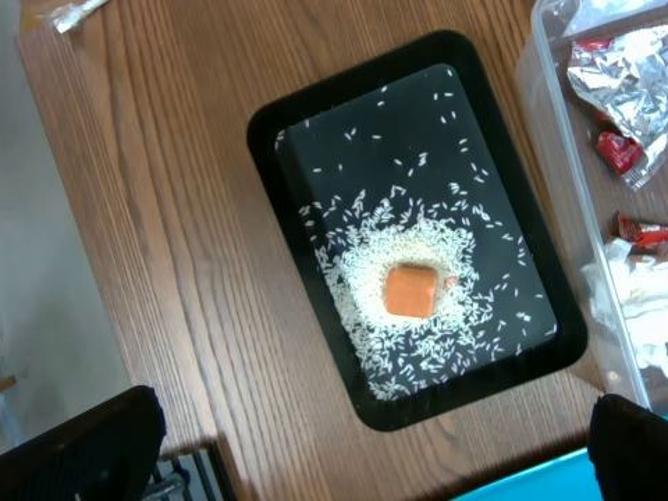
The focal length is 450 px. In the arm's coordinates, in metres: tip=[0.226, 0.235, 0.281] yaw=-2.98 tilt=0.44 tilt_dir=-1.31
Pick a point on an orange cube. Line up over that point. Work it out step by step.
Orange cube: pixel (411, 284)
Spot straight below the gripper: (390, 288)
Error right in the picture ≈ 0.016 m
Error up in the picture ≈ 0.004 m
Picture right, in the arm's axes = (cos(yaw), sin(yaw)) = (cos(-2.98), sin(-2.98)) = (-0.987, -0.161)
Picture up, in the arm's axes = (-sin(yaw), cos(yaw)) = (0.161, -0.987)
Move = error right * picture right + error up * picture up = 0.016 * (-0.987, -0.161) + 0.004 * (0.161, -0.987) = (-0.015, -0.007) m
Goal = tip + move = (0.226, 0.235) + (-0.015, -0.007) = (0.211, 0.228) m
Length of the move = sqrt((-0.015)^2 + (-0.007)^2) = 0.017 m
Already lined up (within 0.02 m)? 0.017 < 0.02, so yes
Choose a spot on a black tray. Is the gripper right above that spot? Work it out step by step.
Black tray: pixel (327, 105)
Spot straight below the gripper: (390, 288)
Error right in the picture ≈ -0.055 m
Error up in the picture ≈ 0.151 m
Picture right, in the arm's axes = (cos(yaw), sin(yaw)) = (cos(-2.98), sin(-2.98)) = (-0.987, -0.161)
Picture up, in the arm's axes = (-sin(yaw), cos(yaw)) = (0.161, -0.987)
Move = error right * picture right + error up * picture up = -0.055 * (-0.987, -0.161) + 0.151 * (0.161, -0.987) = (0.079, -0.140) m
Goal = tip + move = (0.226, 0.235) + (0.079, -0.140) = (0.305, 0.095) m
Length of the move = sqrt(0.079^2 + (-0.140)^2) = 0.161 m
Lined up (within 0.02 m)? 0.161 >= 0.02, so no
